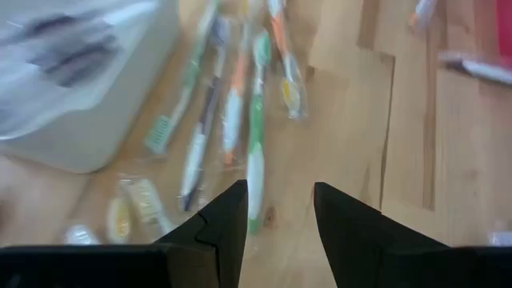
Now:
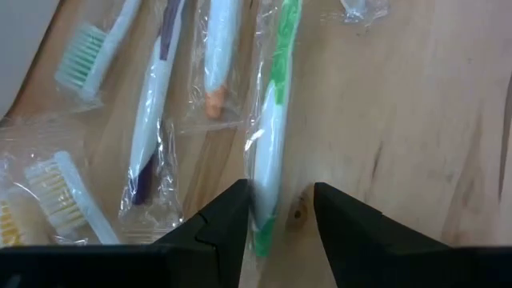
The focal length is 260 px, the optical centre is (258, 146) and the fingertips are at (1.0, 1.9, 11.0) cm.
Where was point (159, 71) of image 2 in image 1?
[200, 140]
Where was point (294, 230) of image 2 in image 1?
[267, 227]
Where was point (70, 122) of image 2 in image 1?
[150, 163]
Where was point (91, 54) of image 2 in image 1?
[162, 129]
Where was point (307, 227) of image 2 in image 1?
[274, 225]
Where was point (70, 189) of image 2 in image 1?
[149, 197]
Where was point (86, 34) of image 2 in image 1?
[160, 119]
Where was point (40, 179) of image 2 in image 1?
[135, 192]
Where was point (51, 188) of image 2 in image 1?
[141, 197]
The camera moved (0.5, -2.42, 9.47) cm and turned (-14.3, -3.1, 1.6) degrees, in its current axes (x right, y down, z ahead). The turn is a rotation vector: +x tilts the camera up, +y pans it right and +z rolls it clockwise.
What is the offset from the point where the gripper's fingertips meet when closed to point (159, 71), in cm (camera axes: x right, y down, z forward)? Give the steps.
Match in image 1: (200, 140)
Lens distortion: small
Corrected for the turn = (200, 140) rotated by (14.3, 3.1, -1.6) degrees = (212, 75)
Shift in x = 212 - 159 = 53 px
Pixels from centre = 212 - 258 = -46 px
Depth = (focal length * move right - pixels from centre * move ahead) / shift = (260 * 0.5 - (-46) * 9.47) / 53 = (130 - (-435.62)) / 53 = 565.62 / 53 = 10.7 cm
Right of the camera = (x - centre x) * depth / focal length = (159 - 258) * 10.7 / 260 = -4.1 cm
Down from the camera = (y - centre y) * depth / focal length = (71 - 146) * 10.7 / 260 = -3.1 cm
From the fingertips = (right, down, depth) - fingertips = (-4.1, -3.1, 10.7) - (1.0, 1.9, 11.0) = (-5.1, -5.0, -0.3) cm
Would the fingertips close on that exact spot? no
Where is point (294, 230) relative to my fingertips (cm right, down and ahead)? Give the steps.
Match in image 1: (267, 227)
Lens distortion: small
Corrected for the turn = (267, 227) rotated by (14.3, 3.1, -1.6) degrees = (282, 159)
Shift in y = 159 - 230 = -71 px
Pixels from centre = 159 - 146 = 13 px
Depth = (focal length * move down - pixels from centre * move ahead) / shift = (260 * (-2.42) - 13 * 9.47) / (-71) = (-629.2 - 123.11) / (-71) = -752.31 / (-71) = 10.6 cm
Right of the camera = (x - centre x) * depth / focal length = (294 - 258) * 10.6 / 260 = 1.5 cm
Down from the camera = (y - centre y) * depth / focal length = (230 - 146) * 10.6 / 260 = 3.4 cm
From the fingertips = (right, down, depth) - fingertips = (1.5, 3.4, 10.6) - (1.0, 1.9, 11.0) = (0.5, 1.5, -0.4) cm
Would the fingertips close on that exact spot? maybe
